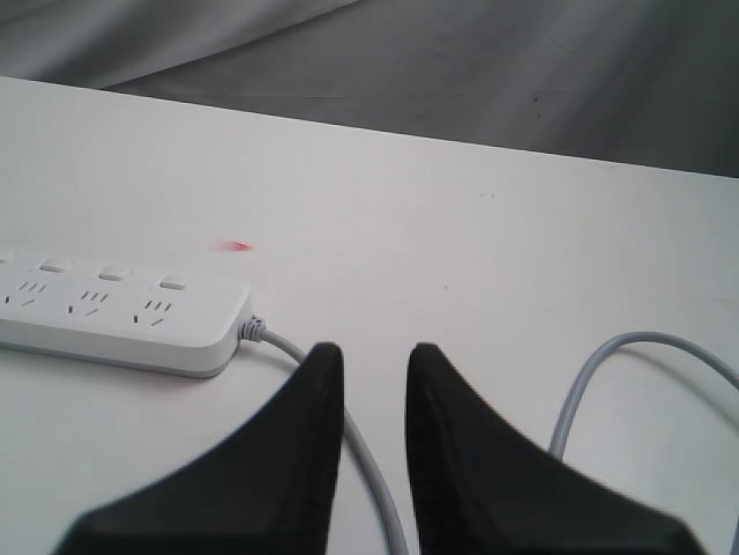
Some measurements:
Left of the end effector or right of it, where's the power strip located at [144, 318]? left
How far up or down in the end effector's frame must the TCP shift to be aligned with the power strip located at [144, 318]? down 8.6 cm
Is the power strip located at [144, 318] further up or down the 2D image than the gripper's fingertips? up
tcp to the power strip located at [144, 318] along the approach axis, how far 21.7 cm
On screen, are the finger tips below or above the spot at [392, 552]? above
